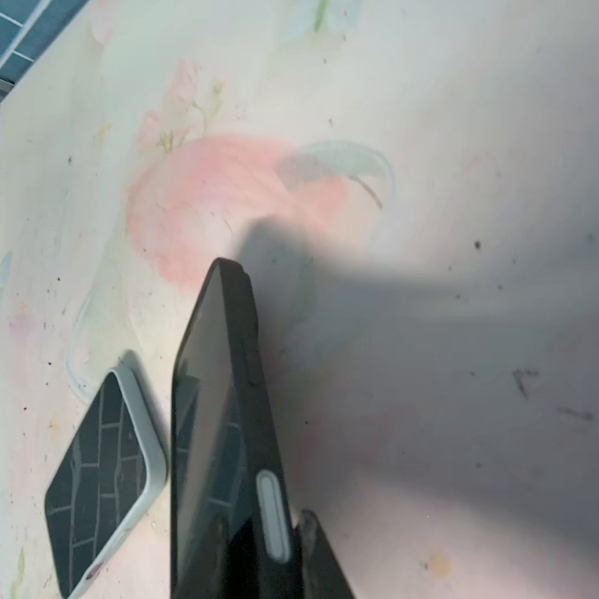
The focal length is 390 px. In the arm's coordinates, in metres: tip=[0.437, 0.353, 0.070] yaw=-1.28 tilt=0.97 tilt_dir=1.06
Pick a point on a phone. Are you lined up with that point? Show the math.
Phone: pixel (111, 476)
Going straight down, the gripper lands at: (361, 490)
Offset right in the picture ≈ -0.150 m
Offset up in the picture ≈ -0.017 m (measured parallel to the ground, though from here the point appears above the landing spot)
Picture right, in the arm's axes = (cos(yaw), sin(yaw)) = (cos(-1.28), sin(-1.28)) = (0.287, -0.958)
Picture up, in the arm's axes = (-sin(yaw), cos(yaw)) = (0.958, 0.287)
Move = offset right × picture right + offset up × picture up = -0.150 × (0.287, -0.958) + (-0.017) × (0.958, 0.287) = (-0.059, 0.139) m
Goal = tip + move = (0.437, 0.353) + (-0.059, 0.139) = (0.378, 0.492) m
Distance to move = √((-0.059)² + 0.139²) = 0.151 m
Lined up (within 0.02 m)? 0.151 ≥ 0.02, so no
